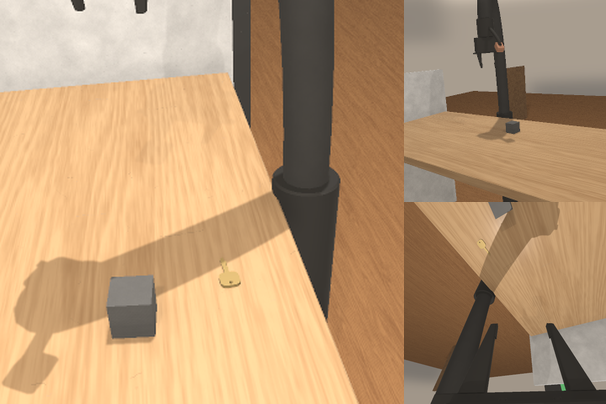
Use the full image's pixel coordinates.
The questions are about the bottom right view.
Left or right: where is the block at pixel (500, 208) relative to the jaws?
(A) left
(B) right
(A) left
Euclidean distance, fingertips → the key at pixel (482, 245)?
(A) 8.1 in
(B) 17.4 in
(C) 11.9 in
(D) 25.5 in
(C) 11.9 in
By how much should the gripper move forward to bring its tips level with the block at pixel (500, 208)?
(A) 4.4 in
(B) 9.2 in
(B) 9.2 in
